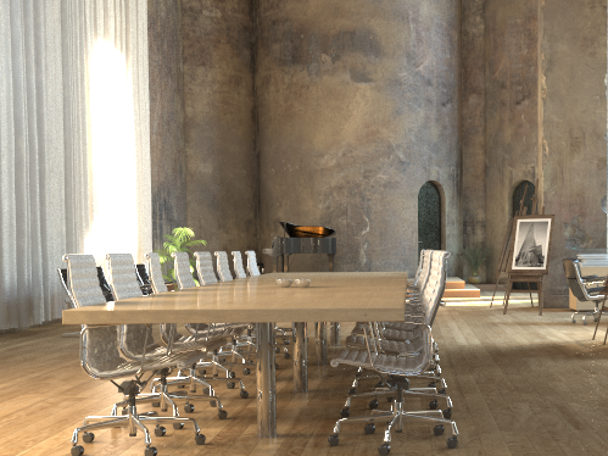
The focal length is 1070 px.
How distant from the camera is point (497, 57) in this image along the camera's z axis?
2569cm

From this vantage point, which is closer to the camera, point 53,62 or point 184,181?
point 53,62

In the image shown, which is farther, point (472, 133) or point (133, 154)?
point (472, 133)

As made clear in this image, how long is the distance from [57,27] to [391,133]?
33.9 feet

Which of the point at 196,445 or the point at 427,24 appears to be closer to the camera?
the point at 196,445

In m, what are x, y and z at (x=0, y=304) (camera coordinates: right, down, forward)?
(-3.68, 0.95, 13.56)

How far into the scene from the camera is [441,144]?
2537 centimetres

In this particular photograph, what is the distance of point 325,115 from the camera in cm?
2483

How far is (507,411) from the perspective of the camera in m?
6.61

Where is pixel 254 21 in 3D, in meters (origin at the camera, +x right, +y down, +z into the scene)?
(-1.16, -4.97, 26.78)

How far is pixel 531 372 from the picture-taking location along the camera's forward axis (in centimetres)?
866

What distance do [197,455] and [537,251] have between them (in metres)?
11.5

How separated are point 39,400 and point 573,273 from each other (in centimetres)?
822

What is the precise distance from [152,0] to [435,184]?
7634mm

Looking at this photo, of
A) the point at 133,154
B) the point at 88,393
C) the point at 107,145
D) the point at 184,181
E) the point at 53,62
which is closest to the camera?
the point at 88,393

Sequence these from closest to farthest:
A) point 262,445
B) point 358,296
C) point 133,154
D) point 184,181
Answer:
point 262,445
point 358,296
point 133,154
point 184,181

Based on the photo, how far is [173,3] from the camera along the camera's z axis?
80.3ft

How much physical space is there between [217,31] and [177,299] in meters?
20.2

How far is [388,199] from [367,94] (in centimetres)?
241

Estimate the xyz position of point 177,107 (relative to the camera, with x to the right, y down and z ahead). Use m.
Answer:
(-2.76, -2.63, 24.55)

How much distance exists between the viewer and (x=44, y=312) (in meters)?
15.0

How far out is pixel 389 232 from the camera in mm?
24655

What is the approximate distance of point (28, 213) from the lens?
1443 cm
